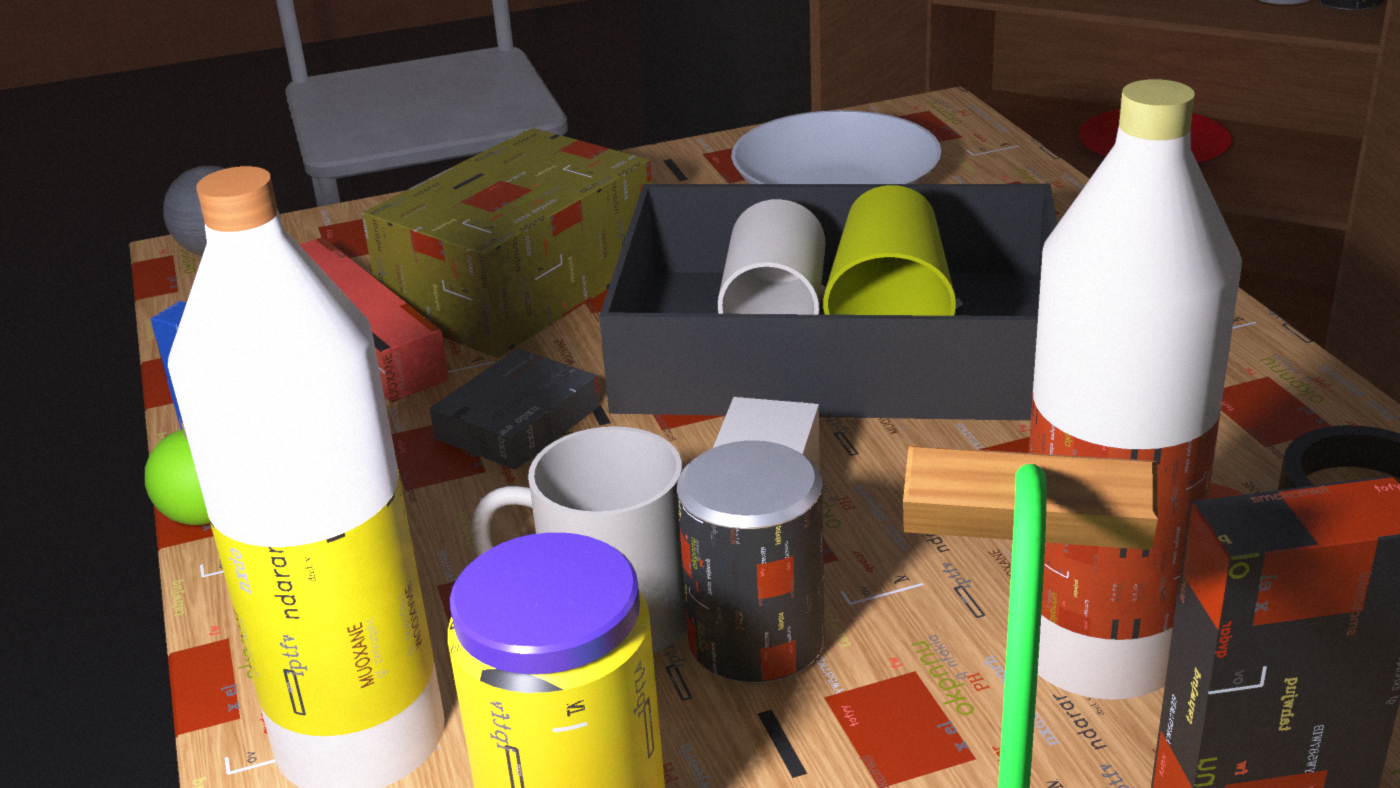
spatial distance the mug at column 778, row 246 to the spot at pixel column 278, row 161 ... 290 cm
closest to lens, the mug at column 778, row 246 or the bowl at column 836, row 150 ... The mug
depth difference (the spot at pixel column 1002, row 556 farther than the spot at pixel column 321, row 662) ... 18 cm
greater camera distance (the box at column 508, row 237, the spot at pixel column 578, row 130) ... The spot at pixel column 578, row 130
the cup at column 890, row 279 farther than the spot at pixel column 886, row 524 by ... 15 cm
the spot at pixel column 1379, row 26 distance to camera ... 204 cm
